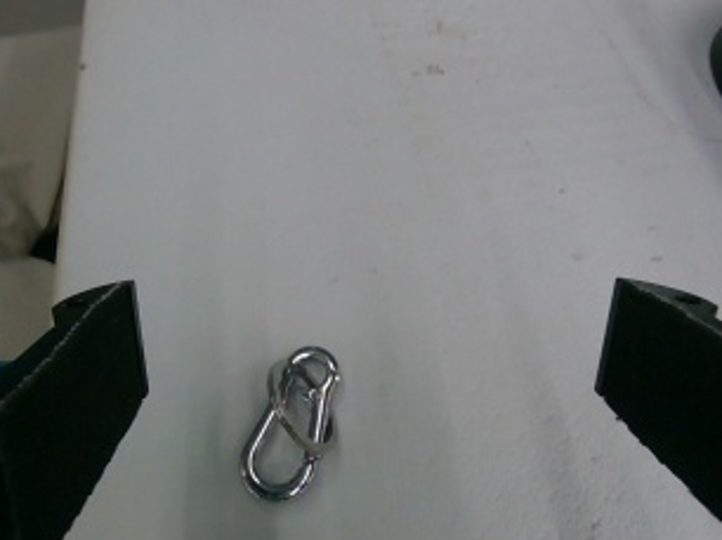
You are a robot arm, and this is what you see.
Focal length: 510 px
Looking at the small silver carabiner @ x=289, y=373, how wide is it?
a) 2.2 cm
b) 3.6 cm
a)
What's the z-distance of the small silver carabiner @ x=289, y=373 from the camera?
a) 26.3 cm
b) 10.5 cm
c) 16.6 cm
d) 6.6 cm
c)
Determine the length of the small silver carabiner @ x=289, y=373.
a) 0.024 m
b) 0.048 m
b)
